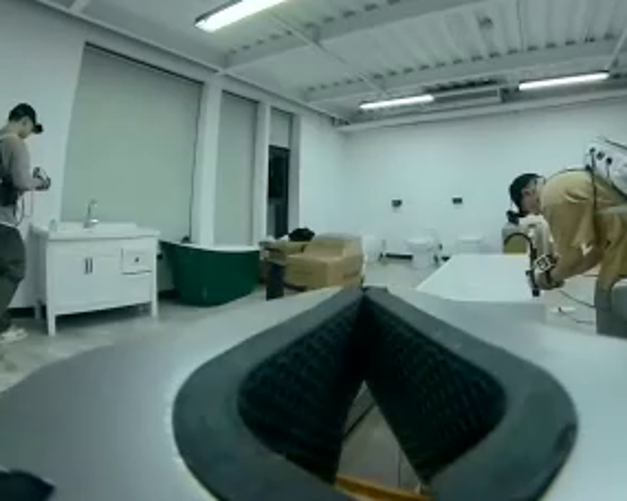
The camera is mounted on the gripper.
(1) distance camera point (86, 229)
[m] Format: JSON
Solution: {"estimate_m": 2.616}
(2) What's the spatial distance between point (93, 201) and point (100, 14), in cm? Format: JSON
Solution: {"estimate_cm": 169.1}
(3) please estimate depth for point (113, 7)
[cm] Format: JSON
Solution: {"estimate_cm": 231.6}
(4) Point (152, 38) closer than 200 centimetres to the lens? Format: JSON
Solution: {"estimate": false}
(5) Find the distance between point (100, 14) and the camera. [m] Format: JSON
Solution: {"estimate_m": 2.257}
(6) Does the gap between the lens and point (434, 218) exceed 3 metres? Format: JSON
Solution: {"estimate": true}
